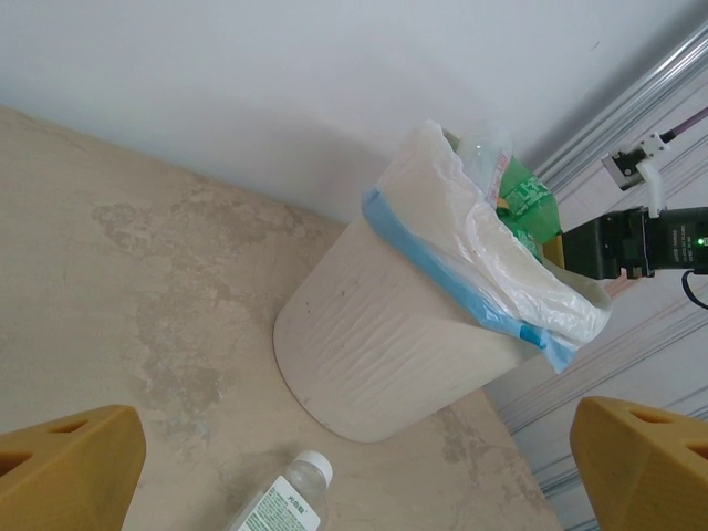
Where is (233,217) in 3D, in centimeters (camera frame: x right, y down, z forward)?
(-17.3, -6.8, 64.6)

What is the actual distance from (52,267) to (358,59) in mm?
479

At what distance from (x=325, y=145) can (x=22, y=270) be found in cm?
47.3

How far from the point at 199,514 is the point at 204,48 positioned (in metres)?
0.52

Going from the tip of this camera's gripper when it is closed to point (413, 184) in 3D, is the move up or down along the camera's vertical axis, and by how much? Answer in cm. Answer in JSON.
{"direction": "up", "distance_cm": 10.2}

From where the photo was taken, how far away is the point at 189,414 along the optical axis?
0.40 meters

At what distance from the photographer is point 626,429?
7.5 cm

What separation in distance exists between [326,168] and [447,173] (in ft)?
1.44

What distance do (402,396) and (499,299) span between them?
0.16m

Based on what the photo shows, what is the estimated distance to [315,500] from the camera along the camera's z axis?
0.40 meters

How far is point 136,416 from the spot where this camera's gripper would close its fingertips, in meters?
0.05

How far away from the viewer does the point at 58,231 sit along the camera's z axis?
43.2 cm

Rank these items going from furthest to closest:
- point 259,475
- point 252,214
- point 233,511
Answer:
point 252,214, point 259,475, point 233,511

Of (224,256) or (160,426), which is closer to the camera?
(160,426)

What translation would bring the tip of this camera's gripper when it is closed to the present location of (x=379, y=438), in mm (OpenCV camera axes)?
(35, 173, 414)

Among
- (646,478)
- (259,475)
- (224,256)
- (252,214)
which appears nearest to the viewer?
(646,478)

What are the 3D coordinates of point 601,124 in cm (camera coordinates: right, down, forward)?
(47.4, -26.0, 80.3)

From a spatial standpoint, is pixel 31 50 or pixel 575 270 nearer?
pixel 575 270

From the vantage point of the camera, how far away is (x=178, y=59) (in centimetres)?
54.8

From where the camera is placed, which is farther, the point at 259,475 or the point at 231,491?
the point at 259,475

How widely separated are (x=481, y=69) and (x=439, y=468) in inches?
24.52

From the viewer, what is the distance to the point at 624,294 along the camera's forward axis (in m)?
0.73

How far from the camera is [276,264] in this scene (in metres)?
0.64

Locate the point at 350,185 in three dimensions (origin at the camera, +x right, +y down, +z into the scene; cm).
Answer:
(0.1, -14.6, 81.3)

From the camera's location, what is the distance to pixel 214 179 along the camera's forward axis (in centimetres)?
68.0

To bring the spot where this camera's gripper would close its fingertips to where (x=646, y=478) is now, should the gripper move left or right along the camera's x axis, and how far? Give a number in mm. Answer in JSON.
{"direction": "right", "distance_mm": 48}

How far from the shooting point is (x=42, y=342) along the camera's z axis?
1.158 feet
